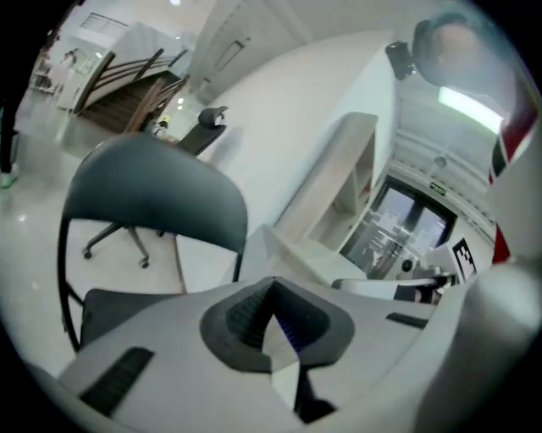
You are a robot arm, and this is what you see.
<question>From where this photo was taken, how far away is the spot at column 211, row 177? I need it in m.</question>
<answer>0.263 m</answer>
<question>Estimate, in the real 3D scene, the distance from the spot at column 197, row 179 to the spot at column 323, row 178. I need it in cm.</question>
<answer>35.3 cm</answer>
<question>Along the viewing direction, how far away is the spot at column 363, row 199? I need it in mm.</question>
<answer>776 mm</answer>
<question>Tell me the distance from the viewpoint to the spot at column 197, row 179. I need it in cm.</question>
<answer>24.2 cm</answer>
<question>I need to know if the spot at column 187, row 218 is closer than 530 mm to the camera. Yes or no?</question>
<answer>Yes</answer>
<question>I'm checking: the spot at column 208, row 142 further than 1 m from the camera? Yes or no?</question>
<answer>No</answer>
